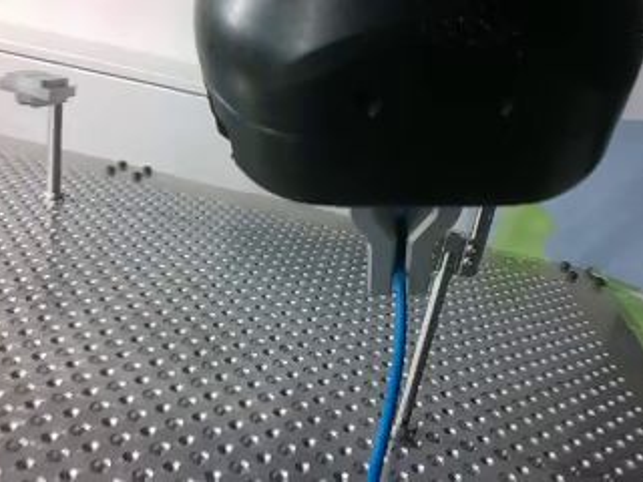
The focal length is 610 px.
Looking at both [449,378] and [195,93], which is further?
[195,93]

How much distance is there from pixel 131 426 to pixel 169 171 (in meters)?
0.95

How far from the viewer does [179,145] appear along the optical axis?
119.2cm

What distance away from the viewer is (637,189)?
3.155 feet

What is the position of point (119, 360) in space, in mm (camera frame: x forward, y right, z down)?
(363, -118, 70)

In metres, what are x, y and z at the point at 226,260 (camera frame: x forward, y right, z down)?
(0.531, -0.082, 0.017)

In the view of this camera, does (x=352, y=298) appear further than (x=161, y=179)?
No

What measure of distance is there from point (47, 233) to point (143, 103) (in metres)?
0.72

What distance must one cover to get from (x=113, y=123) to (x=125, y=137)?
0.109 feet

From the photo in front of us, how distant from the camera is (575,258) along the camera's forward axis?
884mm

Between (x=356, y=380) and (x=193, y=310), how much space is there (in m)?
0.13

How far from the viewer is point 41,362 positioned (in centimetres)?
34.9

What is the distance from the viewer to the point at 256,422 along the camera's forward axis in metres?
0.33

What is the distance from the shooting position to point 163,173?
2.405 ft

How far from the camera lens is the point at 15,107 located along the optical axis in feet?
3.97

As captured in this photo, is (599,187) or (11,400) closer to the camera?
(11,400)

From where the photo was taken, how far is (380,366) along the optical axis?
1.347 ft

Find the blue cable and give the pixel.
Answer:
[396,342]
